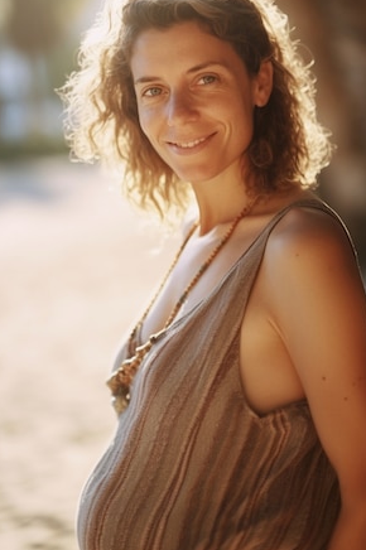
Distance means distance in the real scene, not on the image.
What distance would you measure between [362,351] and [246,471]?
0.34 m

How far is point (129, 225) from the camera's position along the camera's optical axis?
1556 centimetres

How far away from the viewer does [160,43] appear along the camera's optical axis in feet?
5.98

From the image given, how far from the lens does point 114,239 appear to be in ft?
46.9

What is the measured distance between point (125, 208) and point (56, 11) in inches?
658

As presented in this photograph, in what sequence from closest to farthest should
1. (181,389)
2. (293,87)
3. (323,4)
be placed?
1. (181,389)
2. (293,87)
3. (323,4)

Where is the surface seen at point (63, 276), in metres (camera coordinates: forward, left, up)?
(11.73, 1.43, -0.02)

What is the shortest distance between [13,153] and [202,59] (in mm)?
28699

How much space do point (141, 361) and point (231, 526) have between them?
0.36m

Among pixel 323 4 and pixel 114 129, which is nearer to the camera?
pixel 114 129

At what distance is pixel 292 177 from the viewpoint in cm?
196

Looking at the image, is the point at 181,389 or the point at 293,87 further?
the point at 293,87

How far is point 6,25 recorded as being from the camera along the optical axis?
3249 centimetres

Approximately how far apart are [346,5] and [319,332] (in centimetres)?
691

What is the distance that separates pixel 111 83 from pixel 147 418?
31.8 inches

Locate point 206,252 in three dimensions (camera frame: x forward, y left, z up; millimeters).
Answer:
(1941, -47, 44)

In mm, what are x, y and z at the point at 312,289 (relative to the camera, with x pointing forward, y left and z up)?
(1490, -198, -22)

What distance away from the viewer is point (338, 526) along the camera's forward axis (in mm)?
1560

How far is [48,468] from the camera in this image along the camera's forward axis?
5.37m

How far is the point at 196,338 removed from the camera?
5.51 ft

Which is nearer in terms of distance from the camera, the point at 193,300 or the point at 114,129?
the point at 193,300

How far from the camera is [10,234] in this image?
51.5 ft

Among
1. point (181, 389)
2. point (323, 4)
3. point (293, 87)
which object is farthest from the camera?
point (323, 4)
